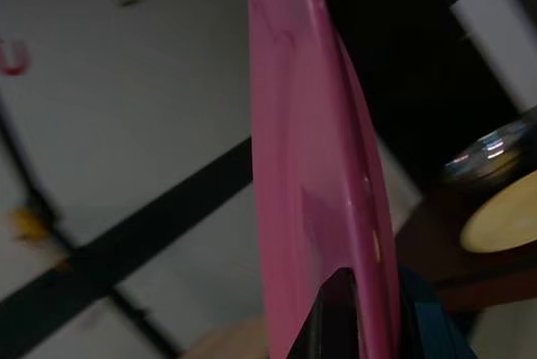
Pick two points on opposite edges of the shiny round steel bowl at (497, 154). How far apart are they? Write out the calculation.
Physical size: about 13.2 cm
Edge pixels: (459, 184), (524, 135)
Size in pixels = sqrt((524 - 459)^2 + (184 - 135)^2) = 81 px
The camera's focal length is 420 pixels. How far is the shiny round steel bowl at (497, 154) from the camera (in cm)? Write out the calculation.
Depth = focal length * physical size / size in pixels = 420 * 13.2 / 81 = 68.4 cm
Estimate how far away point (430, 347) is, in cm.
7.1
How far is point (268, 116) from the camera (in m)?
0.183
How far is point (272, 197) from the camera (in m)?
0.199
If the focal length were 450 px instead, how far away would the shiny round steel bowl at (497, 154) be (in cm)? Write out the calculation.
Depth = focal length * physical size / size in pixels = 450 * 13.2 / 81 = 73.3 cm
